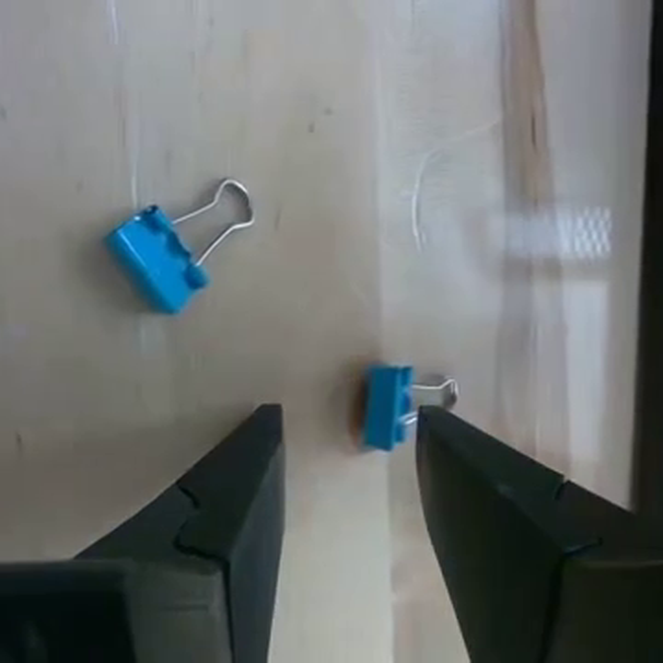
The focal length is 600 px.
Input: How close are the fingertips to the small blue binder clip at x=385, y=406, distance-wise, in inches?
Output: 0.3 in
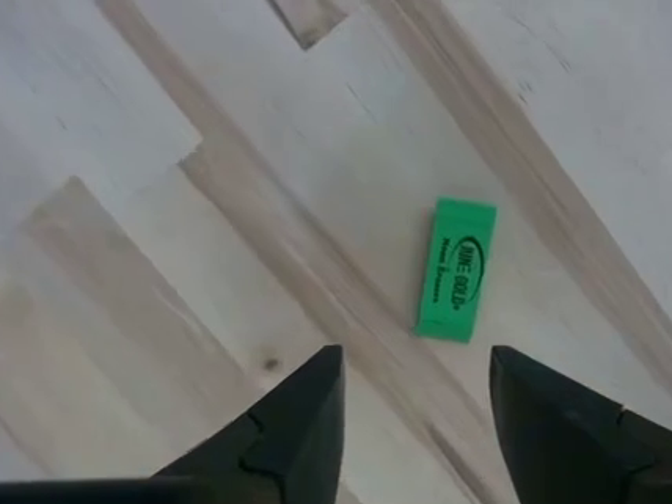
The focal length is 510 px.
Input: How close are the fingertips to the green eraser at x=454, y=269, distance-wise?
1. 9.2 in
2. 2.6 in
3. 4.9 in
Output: 2.
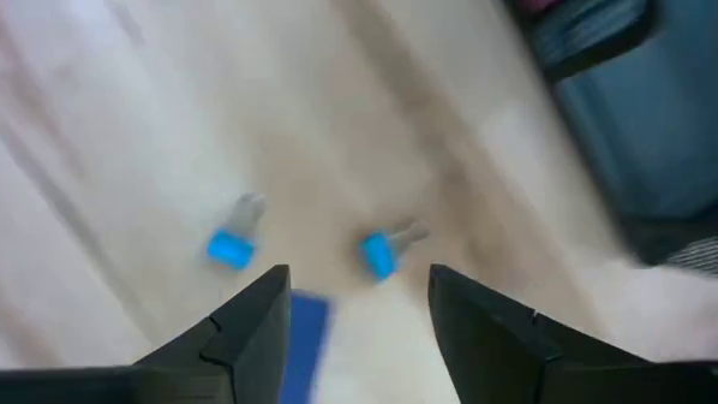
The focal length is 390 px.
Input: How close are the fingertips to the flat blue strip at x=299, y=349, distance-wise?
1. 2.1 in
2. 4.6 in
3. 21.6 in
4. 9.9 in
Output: 1.
